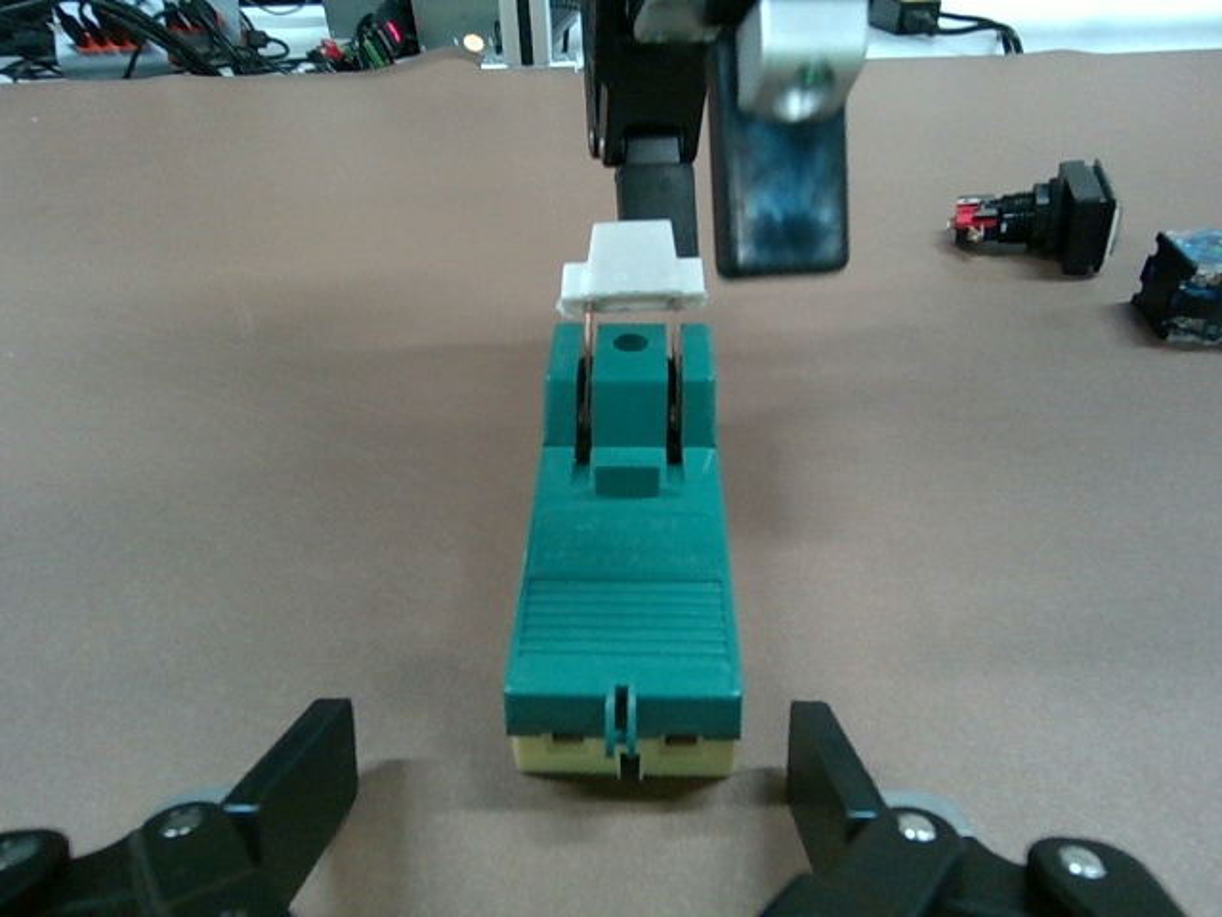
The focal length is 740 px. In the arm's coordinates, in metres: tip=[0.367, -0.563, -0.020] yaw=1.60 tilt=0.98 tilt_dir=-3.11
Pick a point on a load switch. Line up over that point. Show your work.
Load switch: pixel (623, 574)
Where the gripper would land: (570, 746)
Gap right in the image ≈ 0.012 m
Gap up in the image ≈ 0.014 m
Image right, in the arm's axes = (cos(yaw), sin(yaw)) = (cos(1.60), sin(1.60)) = (-0.029, 1.000)
Image up, in the arm's axes = (-sin(yaw), cos(yaw)) = (-1.000, -0.029)
Move = gap right · image right + gap up · image up = 0.012 · (-0.029, 1.000) + 0.014 · (-1.000, -0.029) = (-0.014, 0.012) m
Goal = tip + move = (0.367, -0.563) + (-0.014, 0.012) = (0.353, -0.551) m
Length of the move = √((-0.014)² + 0.012²) = 0.018 m
Already lined up (within 0.02 m)? 0.018 < 0.02, so yes
